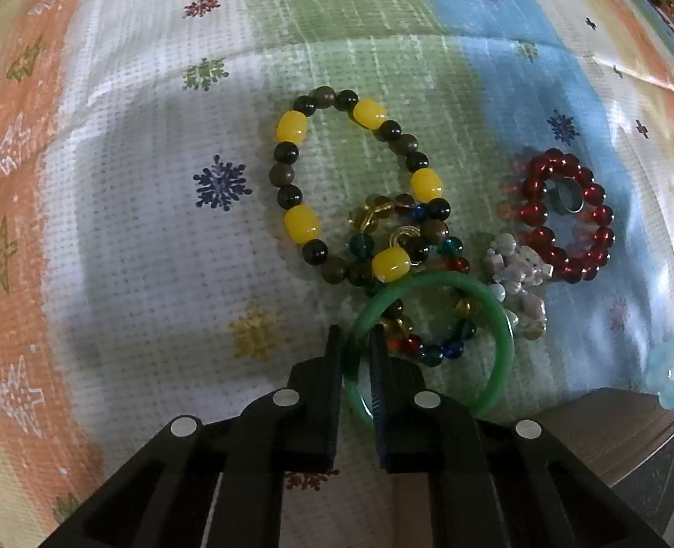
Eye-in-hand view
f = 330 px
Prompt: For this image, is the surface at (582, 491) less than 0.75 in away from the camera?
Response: nope

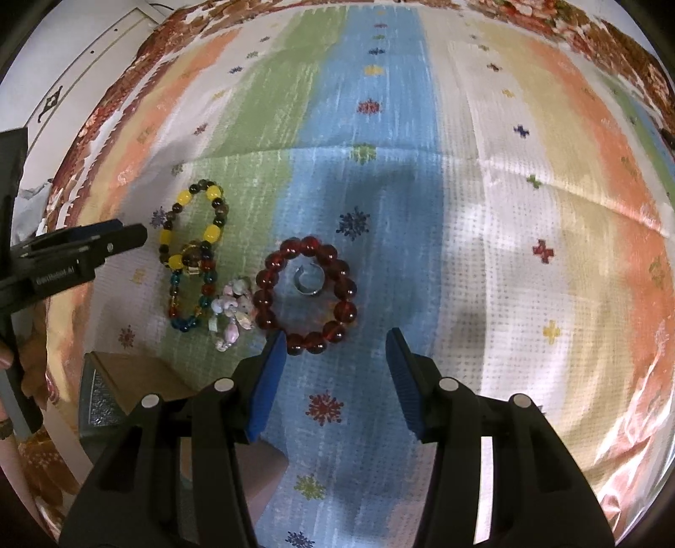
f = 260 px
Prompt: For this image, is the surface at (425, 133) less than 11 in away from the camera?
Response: yep

